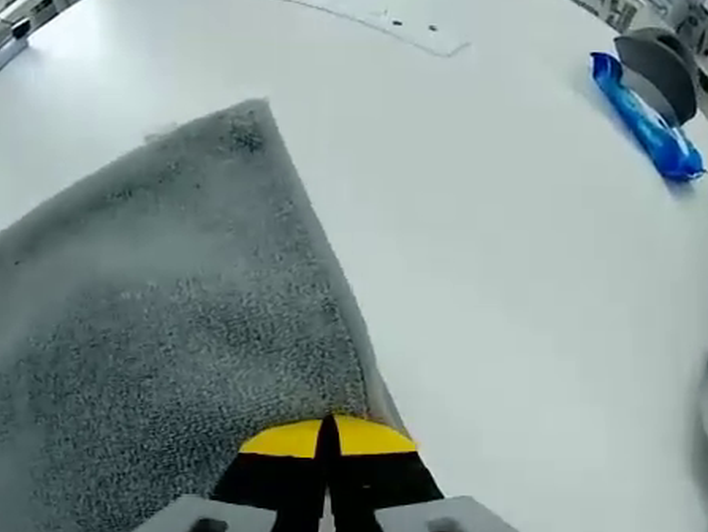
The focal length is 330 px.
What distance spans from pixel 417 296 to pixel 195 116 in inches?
6.84

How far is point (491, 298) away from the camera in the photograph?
0.150 metres

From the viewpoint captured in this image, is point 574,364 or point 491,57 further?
point 491,57

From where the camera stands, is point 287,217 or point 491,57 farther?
point 491,57

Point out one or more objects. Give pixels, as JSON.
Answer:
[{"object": "blue packet", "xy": [647, 114]}]

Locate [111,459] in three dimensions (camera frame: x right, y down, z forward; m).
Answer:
(-0.099, 0.083, 0.095)

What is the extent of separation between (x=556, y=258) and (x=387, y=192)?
0.102 meters

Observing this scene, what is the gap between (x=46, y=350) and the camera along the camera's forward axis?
108 mm

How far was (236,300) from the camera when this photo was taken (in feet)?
0.410

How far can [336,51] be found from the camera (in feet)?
0.723

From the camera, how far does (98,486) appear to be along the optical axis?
89 mm

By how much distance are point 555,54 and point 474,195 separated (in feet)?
0.921

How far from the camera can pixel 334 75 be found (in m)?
0.207

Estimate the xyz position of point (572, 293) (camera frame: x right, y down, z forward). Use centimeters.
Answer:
(12.0, 1.4, 15.5)

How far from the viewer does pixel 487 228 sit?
0.165 meters

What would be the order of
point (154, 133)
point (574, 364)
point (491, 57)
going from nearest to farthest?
1. point (574, 364)
2. point (154, 133)
3. point (491, 57)

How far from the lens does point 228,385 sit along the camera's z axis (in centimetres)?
11.3

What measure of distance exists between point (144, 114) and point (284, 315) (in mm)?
182
